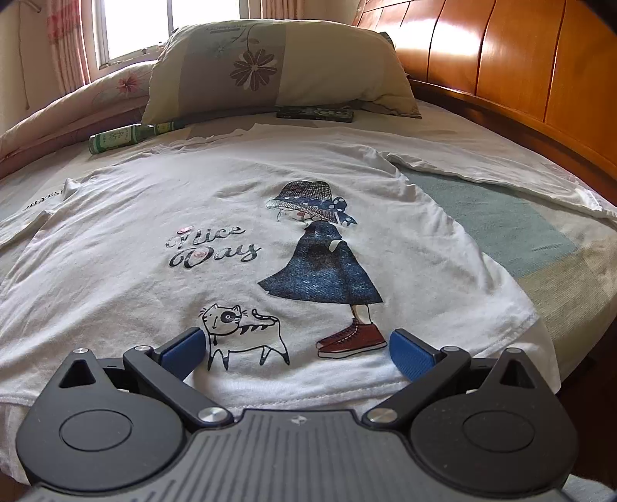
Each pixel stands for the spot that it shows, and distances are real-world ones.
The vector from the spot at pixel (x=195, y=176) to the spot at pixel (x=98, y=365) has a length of 28.9 centimetres.
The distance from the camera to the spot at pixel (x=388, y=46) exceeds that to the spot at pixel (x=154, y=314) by 42.3 centimetres.
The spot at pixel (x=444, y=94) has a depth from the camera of 72.5 centimetres.
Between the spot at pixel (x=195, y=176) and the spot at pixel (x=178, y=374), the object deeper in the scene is the spot at pixel (x=195, y=176).
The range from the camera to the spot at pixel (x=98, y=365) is 7.0 centimetres.
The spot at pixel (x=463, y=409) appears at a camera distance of 5.3 centimetres.
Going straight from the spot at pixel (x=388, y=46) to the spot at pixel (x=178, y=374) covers 85.0 centimetres.
